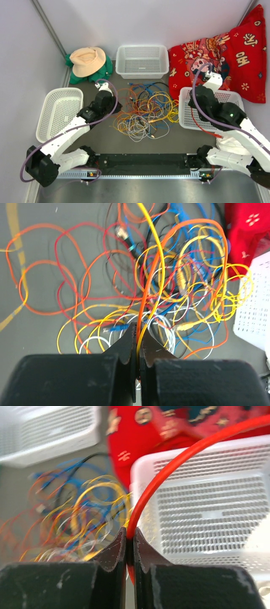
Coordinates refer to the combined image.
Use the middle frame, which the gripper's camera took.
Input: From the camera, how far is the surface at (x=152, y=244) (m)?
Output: Roughly 0.312m from the viewpoint.
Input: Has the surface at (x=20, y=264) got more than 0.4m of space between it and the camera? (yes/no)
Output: No.
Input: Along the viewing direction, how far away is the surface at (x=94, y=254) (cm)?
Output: Close to 26.8cm.
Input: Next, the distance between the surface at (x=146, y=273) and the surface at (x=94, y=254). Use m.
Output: They're about 0.093m apart.
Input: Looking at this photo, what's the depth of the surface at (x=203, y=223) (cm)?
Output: 36.2cm.
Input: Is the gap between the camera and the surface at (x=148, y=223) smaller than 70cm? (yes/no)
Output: Yes.
